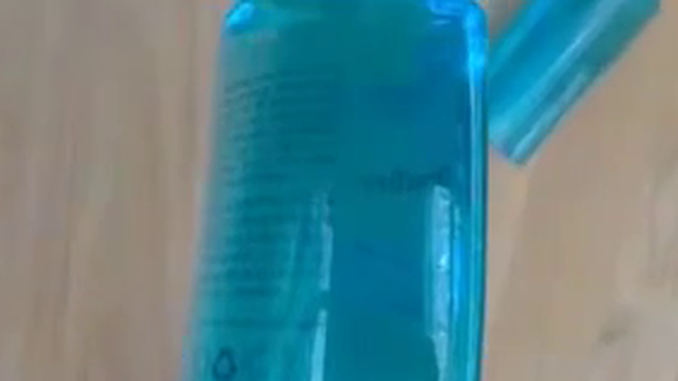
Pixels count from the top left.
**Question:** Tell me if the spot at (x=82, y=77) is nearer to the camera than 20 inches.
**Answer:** Yes.

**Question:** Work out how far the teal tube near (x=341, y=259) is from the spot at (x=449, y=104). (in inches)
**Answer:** 0.7

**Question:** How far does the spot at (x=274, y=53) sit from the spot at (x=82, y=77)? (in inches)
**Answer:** 5.5

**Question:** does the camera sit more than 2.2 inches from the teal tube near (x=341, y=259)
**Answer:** Yes.

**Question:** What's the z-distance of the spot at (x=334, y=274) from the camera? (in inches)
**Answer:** 2.9

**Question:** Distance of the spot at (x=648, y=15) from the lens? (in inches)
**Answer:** 8.7

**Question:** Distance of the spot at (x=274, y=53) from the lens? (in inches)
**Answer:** 3.1

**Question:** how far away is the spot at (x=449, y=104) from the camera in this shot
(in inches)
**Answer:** 3.1

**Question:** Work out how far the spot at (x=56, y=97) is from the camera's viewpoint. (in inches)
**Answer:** 8.2

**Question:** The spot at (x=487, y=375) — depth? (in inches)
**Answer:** 11.4

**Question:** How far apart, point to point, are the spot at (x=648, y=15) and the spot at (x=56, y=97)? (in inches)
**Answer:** 6.6

